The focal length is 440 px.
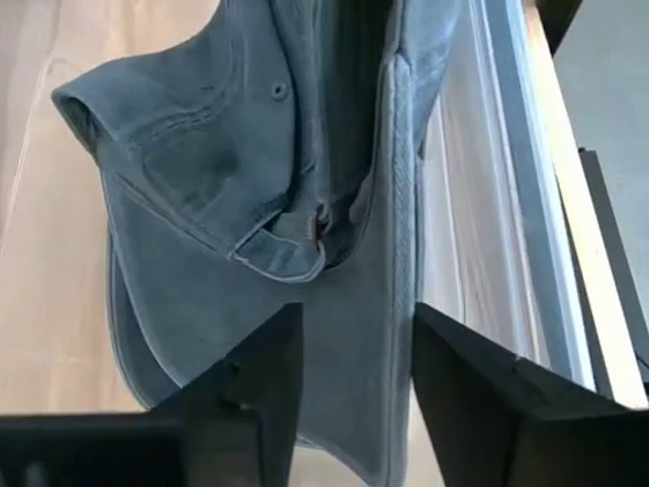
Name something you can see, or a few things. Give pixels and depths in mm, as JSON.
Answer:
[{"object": "hat", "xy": [273, 203], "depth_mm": 147}]

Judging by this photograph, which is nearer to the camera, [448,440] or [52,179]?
[448,440]

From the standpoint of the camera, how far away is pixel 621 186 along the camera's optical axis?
3.681 ft

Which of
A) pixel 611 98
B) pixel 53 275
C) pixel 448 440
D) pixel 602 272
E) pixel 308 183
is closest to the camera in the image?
pixel 448 440

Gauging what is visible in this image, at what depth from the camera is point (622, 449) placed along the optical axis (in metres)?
0.04

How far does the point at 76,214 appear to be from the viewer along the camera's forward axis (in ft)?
0.92

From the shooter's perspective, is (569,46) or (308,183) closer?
(308,183)

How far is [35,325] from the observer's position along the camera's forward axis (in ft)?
0.84

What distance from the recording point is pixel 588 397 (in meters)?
0.06

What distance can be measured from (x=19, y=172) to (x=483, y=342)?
327 millimetres

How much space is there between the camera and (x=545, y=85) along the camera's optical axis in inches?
10.49

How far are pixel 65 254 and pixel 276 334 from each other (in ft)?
0.79

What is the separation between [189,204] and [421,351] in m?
0.10

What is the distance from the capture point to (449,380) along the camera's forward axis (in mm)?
78

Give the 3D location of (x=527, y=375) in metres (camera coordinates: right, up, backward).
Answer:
(0.031, -0.020, -0.067)

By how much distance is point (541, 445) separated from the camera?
5.3cm

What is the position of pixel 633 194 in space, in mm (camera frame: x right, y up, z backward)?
(787, 126, -1112)

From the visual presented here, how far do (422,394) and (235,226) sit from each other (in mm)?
84
